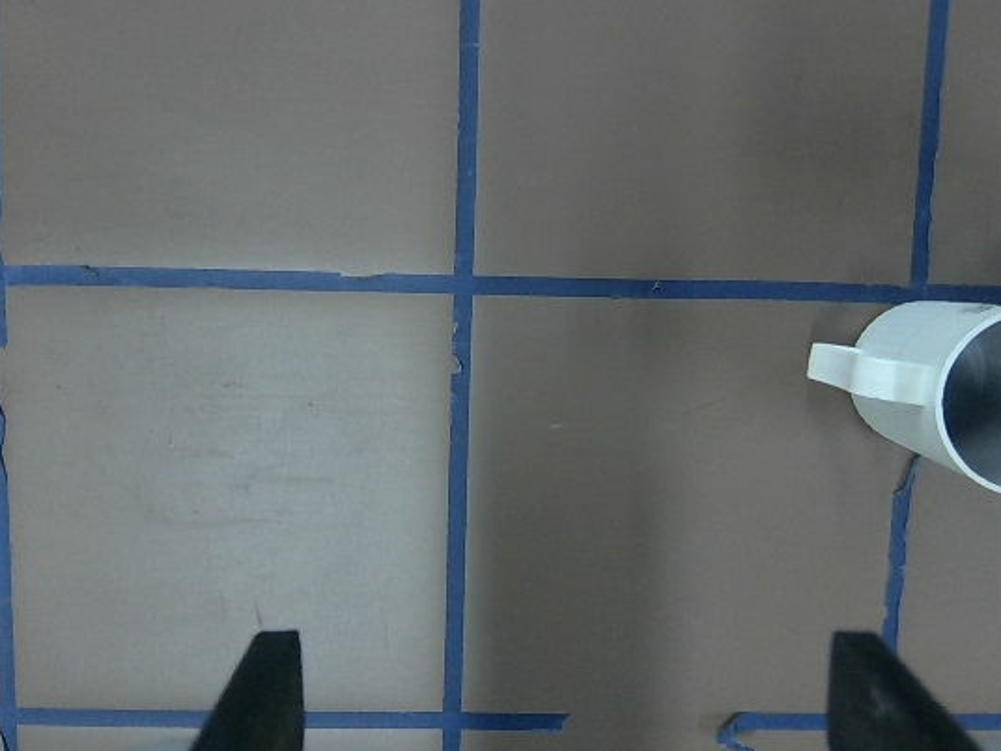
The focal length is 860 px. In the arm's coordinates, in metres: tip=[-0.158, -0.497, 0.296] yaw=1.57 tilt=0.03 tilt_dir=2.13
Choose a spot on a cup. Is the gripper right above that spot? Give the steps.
Cup: pixel (975, 387)
Spot straight below the gripper: (502, 402)
Gap right in the picture ≈ 0.250 m
Gap up in the picture ≈ 0.006 m
Picture right, in the arm's axes = (cos(yaw), sin(yaw)) = (cos(1.57), sin(1.57)) = (0.001, 1.000)
Picture up, in the arm's axes = (-sin(yaw), cos(yaw)) = (-1.000, 0.001)
Move = gap right × picture right + gap up × picture up = 0.250 × (0.001, 1.000) + 0.006 × (-1.000, 0.001) = (-0.006, 0.250) m
Target = tip + move = (-0.158, -0.497) + (-0.006, 0.250) = (-0.164, -0.247) m
Distance to move = √((-0.006)² + 0.250²) = 0.250 m
Lined up (within 0.02 m)? 0.250 ≥ 0.02, so no
